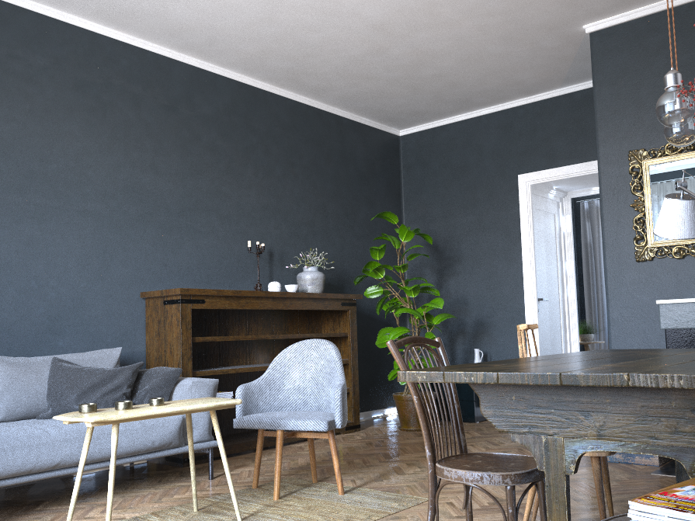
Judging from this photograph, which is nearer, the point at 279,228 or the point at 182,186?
the point at 182,186

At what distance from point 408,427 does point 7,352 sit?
315 cm

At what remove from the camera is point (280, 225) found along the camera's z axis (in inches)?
235

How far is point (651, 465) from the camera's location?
4.00 m

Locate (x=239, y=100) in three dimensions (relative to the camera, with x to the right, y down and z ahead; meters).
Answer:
(-0.89, -1.32, 5.73)

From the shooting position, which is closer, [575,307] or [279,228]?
[279,228]

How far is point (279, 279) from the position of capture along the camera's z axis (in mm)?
5888

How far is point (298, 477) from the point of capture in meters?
4.01

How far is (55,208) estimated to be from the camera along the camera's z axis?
14.5 feet

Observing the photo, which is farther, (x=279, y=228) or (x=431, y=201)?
(x=431, y=201)

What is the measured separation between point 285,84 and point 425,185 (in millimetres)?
1979

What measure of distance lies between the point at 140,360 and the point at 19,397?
1107 millimetres

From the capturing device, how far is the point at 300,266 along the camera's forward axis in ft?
20.0

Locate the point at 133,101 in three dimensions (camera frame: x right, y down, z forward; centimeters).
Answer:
(-152, -113, 494)

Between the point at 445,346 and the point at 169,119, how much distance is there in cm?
350

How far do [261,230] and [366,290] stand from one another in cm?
113

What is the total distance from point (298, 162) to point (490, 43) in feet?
6.38

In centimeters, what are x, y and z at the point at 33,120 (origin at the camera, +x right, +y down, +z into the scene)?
(-197, -88, 436)

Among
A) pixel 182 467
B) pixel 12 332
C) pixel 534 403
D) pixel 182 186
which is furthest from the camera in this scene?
pixel 182 186

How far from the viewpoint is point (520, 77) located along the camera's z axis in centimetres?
600

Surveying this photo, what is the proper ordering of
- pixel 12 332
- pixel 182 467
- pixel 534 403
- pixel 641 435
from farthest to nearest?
pixel 182 467 > pixel 12 332 > pixel 534 403 > pixel 641 435

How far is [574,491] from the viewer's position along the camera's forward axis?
346 cm

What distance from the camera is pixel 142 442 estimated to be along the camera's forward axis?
143 inches
